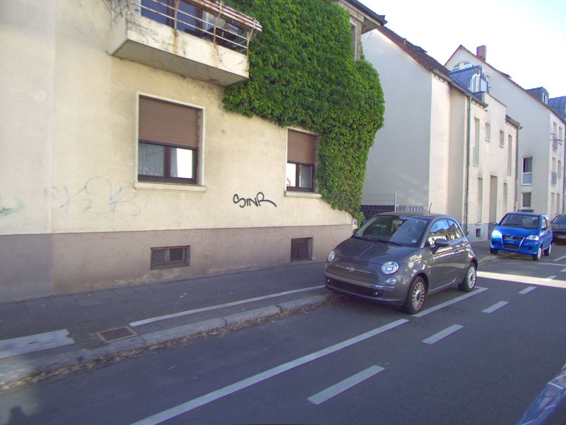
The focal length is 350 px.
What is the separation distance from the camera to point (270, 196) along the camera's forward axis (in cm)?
841

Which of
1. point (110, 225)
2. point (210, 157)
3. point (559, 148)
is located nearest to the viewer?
point (110, 225)

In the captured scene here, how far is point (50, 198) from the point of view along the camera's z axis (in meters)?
5.40

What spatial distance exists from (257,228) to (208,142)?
2.20 meters

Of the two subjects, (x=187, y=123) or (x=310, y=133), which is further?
(x=310, y=133)

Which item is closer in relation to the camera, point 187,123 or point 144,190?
point 144,190

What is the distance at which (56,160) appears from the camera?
214 inches

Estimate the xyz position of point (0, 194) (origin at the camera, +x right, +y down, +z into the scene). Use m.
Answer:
(-4.06, -0.24, 4.99)

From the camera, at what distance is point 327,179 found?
9.53 meters

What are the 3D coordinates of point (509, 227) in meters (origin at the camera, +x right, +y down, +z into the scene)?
(7.83, 0.48, 12.27)

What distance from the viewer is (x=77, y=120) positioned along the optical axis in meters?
5.59

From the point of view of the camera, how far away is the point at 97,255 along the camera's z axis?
5853mm

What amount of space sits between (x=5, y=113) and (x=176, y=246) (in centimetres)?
334

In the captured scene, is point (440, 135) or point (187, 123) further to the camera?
point (440, 135)

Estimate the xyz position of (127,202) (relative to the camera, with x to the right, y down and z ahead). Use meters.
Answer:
(-2.77, -0.18, 6.19)

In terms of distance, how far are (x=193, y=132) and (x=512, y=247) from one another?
1102 centimetres

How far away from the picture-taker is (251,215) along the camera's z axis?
8053mm

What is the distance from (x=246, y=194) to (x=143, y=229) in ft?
7.94

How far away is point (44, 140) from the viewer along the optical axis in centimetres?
532

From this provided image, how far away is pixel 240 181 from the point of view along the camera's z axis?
785 centimetres

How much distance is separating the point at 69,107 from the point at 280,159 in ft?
15.0

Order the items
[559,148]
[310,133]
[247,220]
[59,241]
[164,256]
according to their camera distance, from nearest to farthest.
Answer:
[59,241]
[164,256]
[247,220]
[310,133]
[559,148]

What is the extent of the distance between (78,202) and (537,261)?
41.2ft
